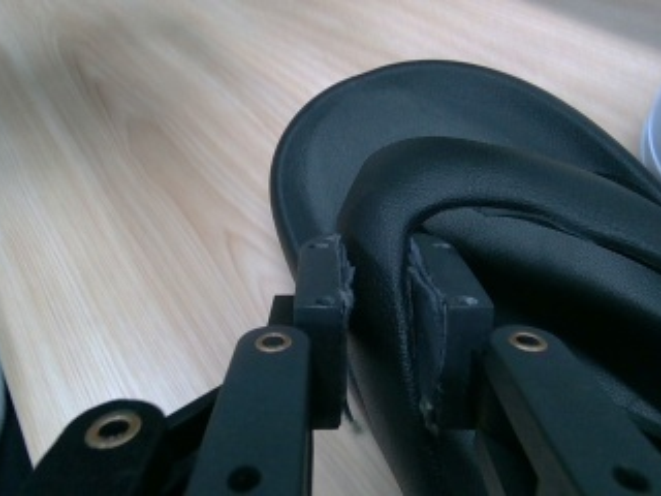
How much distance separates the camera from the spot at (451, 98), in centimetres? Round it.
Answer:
16 cm.
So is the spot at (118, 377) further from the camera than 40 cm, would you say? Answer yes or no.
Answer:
No
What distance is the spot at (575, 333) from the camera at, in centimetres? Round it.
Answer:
The spot at (575, 333) sits about 11 cm away.
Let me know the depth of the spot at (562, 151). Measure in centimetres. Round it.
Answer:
Maybe 14 cm.
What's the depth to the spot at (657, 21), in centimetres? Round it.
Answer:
Somewhere near 20 cm.
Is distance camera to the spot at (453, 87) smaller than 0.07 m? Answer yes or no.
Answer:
No
